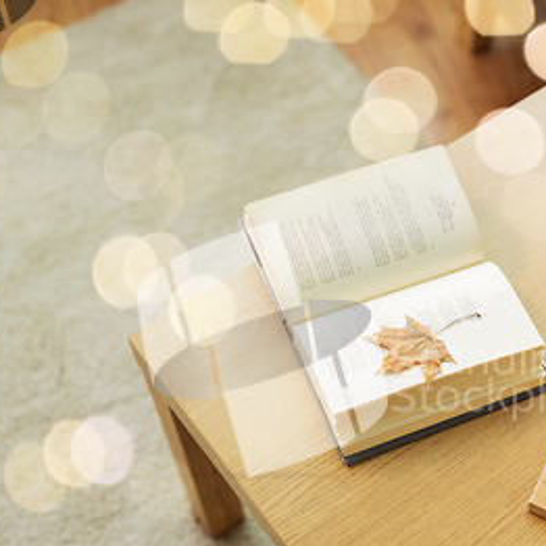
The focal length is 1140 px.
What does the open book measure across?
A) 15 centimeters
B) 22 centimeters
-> B
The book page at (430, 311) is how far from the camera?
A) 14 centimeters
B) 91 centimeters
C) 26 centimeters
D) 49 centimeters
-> B
